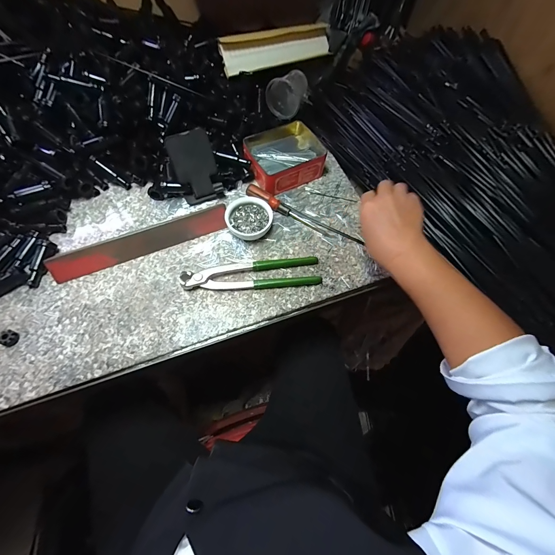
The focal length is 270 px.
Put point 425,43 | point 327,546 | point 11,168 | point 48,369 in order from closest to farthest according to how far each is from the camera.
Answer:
point 327,546, point 48,369, point 11,168, point 425,43

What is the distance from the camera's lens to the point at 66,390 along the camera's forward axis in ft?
1.09

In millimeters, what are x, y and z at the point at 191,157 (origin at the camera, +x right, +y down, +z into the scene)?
(-133, -184, 416)

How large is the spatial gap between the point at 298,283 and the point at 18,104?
0.52 meters

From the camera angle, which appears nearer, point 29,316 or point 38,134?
point 29,316

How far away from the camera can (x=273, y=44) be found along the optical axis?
1.747 ft

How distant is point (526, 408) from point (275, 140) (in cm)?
50.7

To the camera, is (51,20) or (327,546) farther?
(51,20)

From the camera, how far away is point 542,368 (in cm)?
24.2

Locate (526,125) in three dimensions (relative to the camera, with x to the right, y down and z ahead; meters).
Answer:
(0.384, -0.235, 0.418)

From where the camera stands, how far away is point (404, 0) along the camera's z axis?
57.1 centimetres

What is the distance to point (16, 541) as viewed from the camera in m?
0.89

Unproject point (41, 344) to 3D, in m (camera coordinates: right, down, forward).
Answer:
(-0.306, 0.088, 0.352)

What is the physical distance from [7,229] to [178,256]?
0.841 ft

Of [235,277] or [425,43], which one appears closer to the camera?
[235,277]

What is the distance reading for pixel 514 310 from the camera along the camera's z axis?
354 mm

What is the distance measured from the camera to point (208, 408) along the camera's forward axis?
0.97 meters

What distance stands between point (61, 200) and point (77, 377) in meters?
0.28

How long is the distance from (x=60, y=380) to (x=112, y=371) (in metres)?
0.06

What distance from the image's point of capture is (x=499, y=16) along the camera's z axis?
46.8 cm

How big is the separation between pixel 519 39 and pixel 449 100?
6.87 inches

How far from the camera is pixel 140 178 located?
0.46 m

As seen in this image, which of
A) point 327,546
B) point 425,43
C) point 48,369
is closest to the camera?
point 327,546
